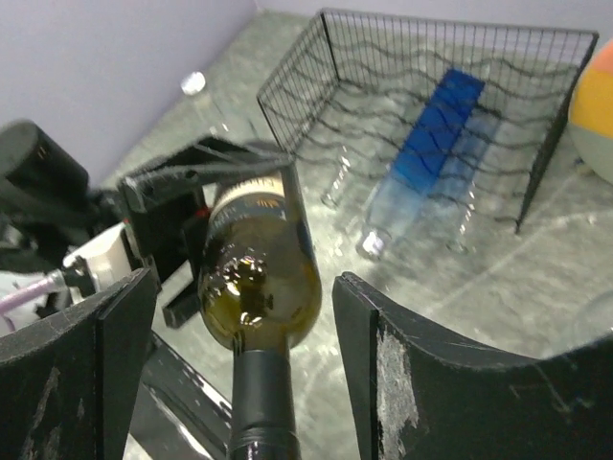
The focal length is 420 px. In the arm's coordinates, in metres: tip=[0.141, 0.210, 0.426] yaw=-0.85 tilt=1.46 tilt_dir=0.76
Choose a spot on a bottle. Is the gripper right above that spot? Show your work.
Bottle: pixel (260, 277)
Spot straight below the gripper: (374, 430)
Error right in the picture: about -0.016 m
Error up in the picture: about 0.033 m
Picture right, in the arm's axes = (cos(yaw), sin(yaw)) = (cos(-0.85), sin(-0.85)) = (0.660, -0.751)
Picture up, in the arm's axes = (-sin(yaw), cos(yaw)) = (0.751, 0.660)
Move = error right * picture right + error up * picture up = -0.016 * (0.660, -0.751) + 0.033 * (0.751, 0.660) = (0.014, 0.034) m
New position = tip + move = (0.141, 0.210) + (0.014, 0.034) = (0.155, 0.244) m
Distance to move = sqrt(0.014^2 + 0.034^2) = 0.037 m
Lined up (within 0.02 m)? 0.037 >= 0.02, so no
